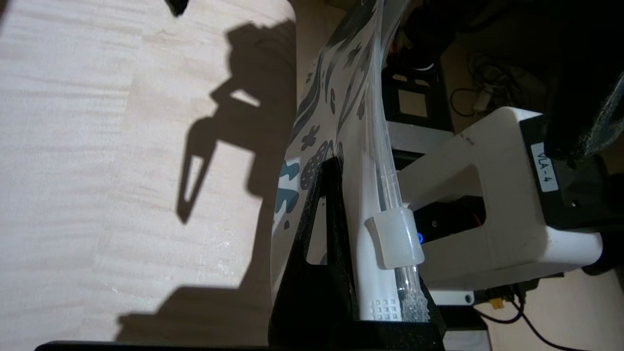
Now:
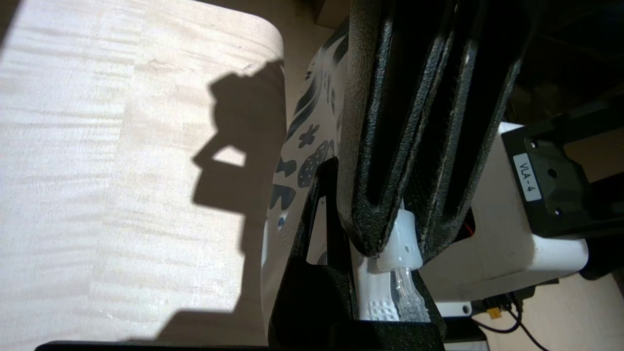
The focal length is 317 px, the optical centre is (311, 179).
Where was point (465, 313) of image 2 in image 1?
[467, 302]
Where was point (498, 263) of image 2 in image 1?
[508, 254]
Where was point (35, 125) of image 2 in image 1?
[40, 93]
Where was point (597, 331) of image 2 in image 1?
[596, 326]
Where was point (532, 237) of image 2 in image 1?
[546, 228]
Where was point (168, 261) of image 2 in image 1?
[174, 237]
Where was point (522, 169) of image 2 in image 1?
[539, 158]
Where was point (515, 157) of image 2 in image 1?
[532, 146]
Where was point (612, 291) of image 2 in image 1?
[614, 287]
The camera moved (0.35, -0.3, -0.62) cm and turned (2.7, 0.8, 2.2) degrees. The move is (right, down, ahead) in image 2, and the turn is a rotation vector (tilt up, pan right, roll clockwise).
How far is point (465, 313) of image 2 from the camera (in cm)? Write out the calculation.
In image 1: (467, 302)
Lens distortion: small
Without the rotation = (467, 302) rotated by (-2.7, -0.8, -2.2) degrees = (469, 312)
Parallax in x = 469 - 465 = 4 px, too small to triangulate
Estimated depth ≈ 45.0 cm
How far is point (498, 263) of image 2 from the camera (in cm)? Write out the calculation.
In image 1: (508, 254)
Lens distortion: small
Without the rotation = (508, 254) rotated by (-2.7, -0.8, -2.2) degrees = (507, 262)
Parallax in x = 507 - 498 = 9 px, too small to triangulate
Estimated depth ≈ 26.8 cm
